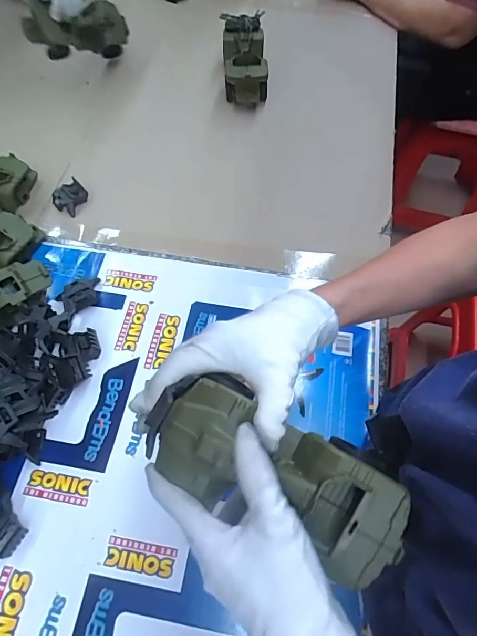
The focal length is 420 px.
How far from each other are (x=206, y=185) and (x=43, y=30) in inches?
24.15

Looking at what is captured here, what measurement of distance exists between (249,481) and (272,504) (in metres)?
0.019

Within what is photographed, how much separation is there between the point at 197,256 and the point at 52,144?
0.765 meters

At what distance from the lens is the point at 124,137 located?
3.729ft

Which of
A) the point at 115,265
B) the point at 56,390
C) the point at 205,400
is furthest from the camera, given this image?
the point at 115,265

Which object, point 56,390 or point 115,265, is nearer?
point 56,390

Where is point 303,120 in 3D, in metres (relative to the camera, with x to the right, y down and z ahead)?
(0.175, -0.530, 1.122)

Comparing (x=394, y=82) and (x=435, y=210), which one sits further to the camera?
(x=435, y=210)

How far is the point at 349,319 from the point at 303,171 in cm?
100.6

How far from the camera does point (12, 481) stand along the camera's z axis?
48.9 centimetres

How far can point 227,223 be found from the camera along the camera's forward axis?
1.388 meters

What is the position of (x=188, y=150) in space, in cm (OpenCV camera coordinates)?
(-14.2, -47.3, 118.4)

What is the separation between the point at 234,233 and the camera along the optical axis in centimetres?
142.0

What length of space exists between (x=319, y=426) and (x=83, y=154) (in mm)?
1028

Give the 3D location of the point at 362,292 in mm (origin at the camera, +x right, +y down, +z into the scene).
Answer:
(104, -21, 352)

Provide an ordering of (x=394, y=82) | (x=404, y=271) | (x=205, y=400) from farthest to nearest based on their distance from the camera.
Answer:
(x=394, y=82), (x=404, y=271), (x=205, y=400)

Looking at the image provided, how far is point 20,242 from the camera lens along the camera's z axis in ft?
1.973

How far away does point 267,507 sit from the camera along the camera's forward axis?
0.250 metres

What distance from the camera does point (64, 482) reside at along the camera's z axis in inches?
19.66

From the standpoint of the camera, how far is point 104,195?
1.288m

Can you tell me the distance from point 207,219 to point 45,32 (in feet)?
2.325

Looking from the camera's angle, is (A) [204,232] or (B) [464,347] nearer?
(B) [464,347]

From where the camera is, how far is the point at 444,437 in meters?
0.264
